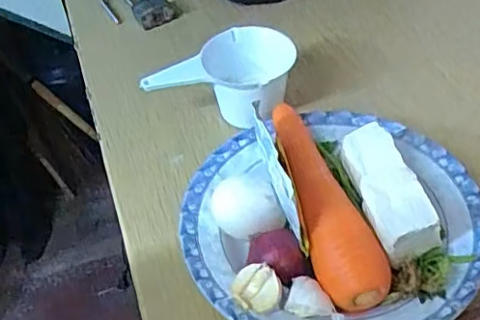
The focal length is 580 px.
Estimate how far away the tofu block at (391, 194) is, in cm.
42.0
